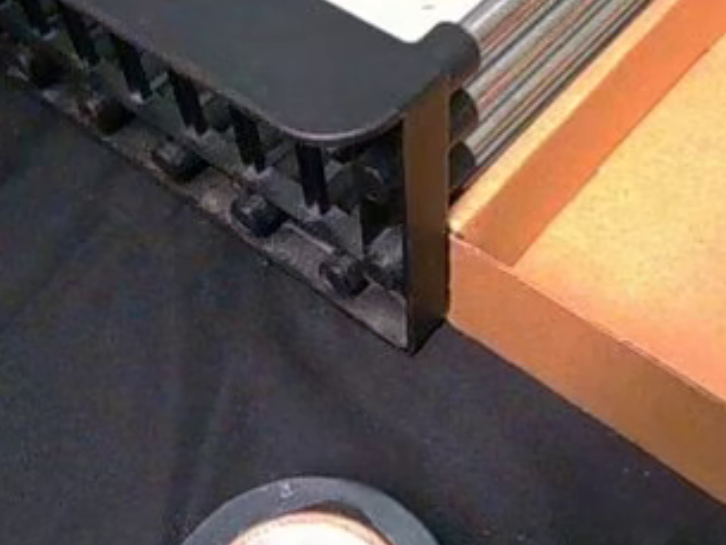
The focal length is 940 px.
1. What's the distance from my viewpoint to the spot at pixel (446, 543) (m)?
Its depth is about 0.206 meters.
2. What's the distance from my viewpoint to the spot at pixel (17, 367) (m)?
Depth: 0.244 meters.
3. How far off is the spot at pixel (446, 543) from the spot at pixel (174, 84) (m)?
They're about 0.136 meters apart.
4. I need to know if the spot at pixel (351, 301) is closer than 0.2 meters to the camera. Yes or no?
No
